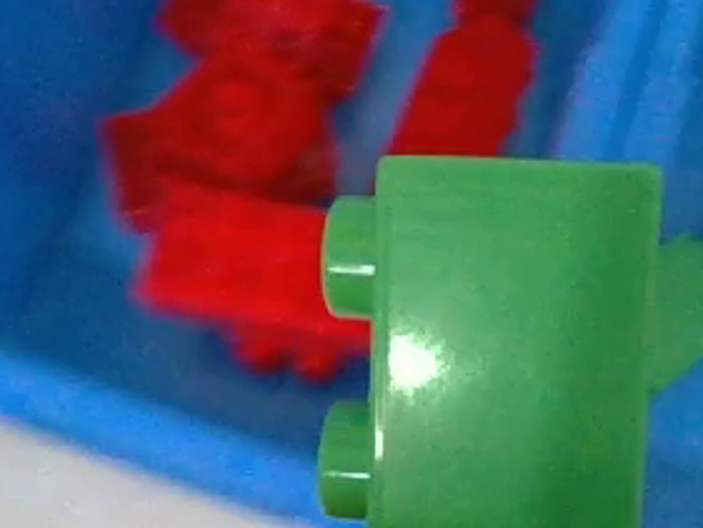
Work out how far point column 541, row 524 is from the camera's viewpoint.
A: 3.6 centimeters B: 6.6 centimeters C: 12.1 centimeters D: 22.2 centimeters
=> B: 6.6 centimeters
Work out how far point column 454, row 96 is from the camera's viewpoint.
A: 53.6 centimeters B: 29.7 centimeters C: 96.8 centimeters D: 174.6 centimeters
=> B: 29.7 centimeters
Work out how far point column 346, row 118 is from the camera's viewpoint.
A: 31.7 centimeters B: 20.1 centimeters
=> A: 31.7 centimeters
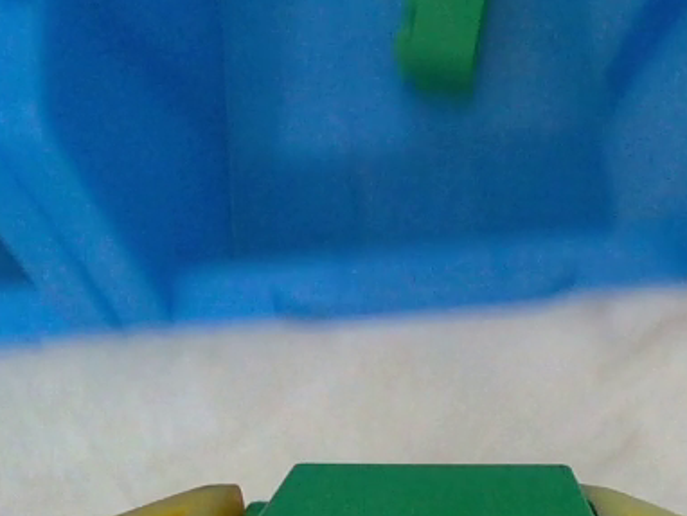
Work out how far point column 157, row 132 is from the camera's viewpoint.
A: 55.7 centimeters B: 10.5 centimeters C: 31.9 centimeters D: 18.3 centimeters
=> D: 18.3 centimeters
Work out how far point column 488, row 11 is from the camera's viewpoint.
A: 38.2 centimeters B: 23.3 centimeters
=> B: 23.3 centimeters
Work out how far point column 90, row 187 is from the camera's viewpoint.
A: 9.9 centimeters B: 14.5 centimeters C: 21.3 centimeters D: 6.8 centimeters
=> B: 14.5 centimeters
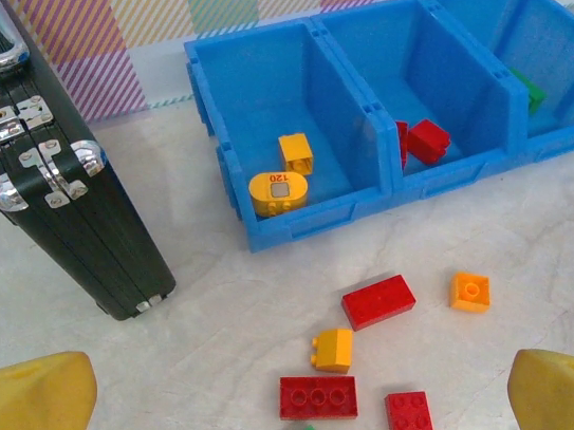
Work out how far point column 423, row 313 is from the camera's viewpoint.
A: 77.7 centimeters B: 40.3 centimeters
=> B: 40.3 centimeters
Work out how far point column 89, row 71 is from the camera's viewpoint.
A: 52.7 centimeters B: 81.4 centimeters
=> A: 52.7 centimeters
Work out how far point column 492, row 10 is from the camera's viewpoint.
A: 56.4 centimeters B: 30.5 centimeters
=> A: 56.4 centimeters
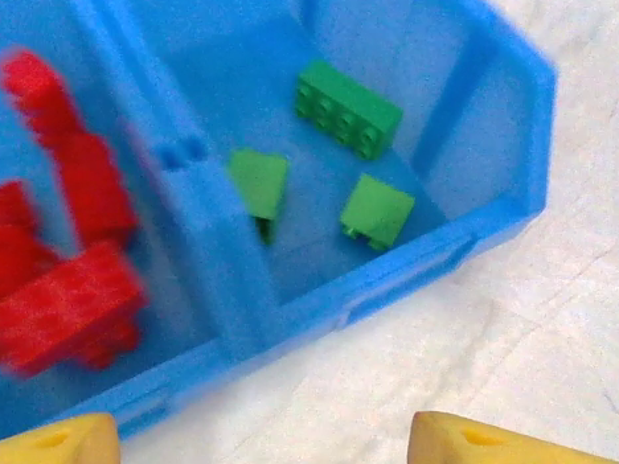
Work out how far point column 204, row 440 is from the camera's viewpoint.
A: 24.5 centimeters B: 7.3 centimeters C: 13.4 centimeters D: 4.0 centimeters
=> A: 24.5 centimeters
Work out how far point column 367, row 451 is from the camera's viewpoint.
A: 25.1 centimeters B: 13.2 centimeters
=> A: 25.1 centimeters
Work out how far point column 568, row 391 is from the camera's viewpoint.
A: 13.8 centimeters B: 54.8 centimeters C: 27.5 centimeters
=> C: 27.5 centimeters
